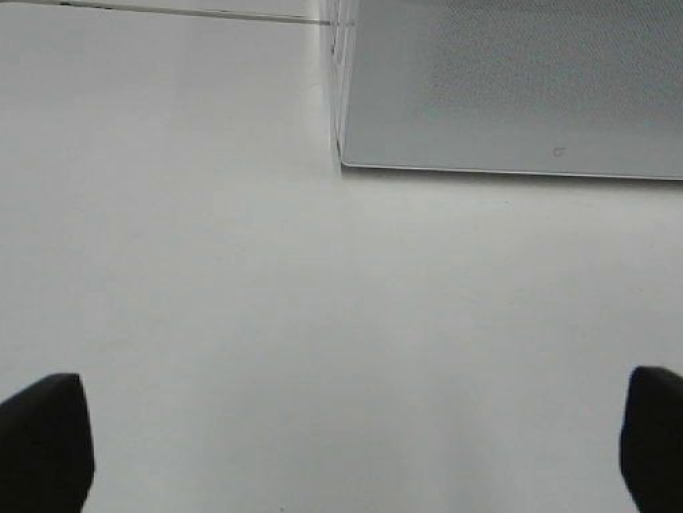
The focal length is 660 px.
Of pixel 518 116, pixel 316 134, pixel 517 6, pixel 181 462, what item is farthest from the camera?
pixel 316 134

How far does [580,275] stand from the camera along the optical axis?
476 mm

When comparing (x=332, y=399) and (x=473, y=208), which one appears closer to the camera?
(x=332, y=399)

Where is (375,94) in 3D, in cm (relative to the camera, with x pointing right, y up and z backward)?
(2.4, 11.3, -46.2)

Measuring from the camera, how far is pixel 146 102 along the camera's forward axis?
583 millimetres

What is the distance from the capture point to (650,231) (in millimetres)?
509

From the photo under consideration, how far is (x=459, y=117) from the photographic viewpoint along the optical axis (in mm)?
486

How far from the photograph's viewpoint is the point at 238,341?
1.400 ft

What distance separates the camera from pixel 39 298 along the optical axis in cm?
44.1

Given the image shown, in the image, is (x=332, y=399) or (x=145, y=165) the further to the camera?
(x=145, y=165)

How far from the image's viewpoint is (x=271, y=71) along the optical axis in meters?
0.62

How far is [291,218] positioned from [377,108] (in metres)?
0.10

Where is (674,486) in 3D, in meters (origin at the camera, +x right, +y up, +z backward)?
(0.052, -0.036, -0.104)

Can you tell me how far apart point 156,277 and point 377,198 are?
177 millimetres

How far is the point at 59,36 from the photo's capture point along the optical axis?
25.21 inches

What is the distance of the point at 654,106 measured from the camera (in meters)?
0.48

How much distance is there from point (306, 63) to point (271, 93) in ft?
0.19

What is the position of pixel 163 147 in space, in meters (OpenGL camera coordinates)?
(-0.145, 0.089, -0.545)

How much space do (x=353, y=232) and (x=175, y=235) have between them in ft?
0.42

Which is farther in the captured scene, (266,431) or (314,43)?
(314,43)

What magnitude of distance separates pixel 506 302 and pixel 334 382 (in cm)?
13.5

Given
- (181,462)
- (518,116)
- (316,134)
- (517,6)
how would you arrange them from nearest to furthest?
(181,462)
(517,6)
(518,116)
(316,134)

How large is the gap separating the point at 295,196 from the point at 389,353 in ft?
0.51
